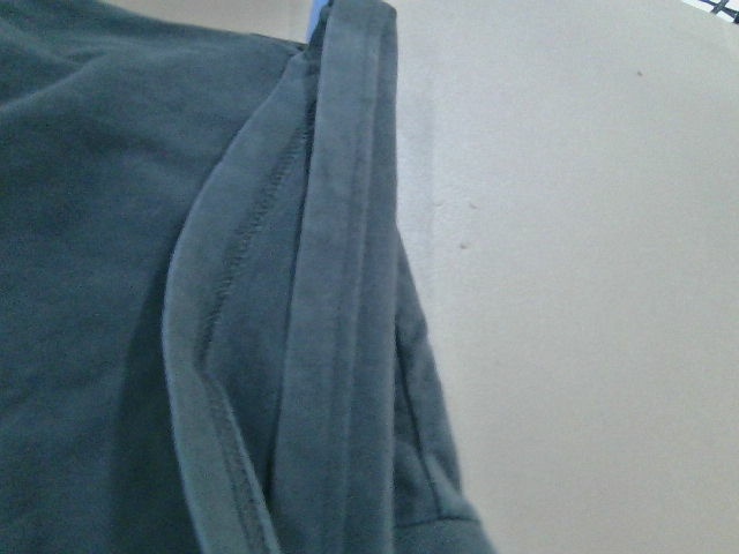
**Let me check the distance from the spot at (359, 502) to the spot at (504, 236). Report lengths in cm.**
13.1 cm.

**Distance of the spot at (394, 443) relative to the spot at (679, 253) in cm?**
18.5 cm.

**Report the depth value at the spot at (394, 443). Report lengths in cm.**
18.0 cm.

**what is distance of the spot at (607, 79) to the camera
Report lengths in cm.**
29.8 cm.

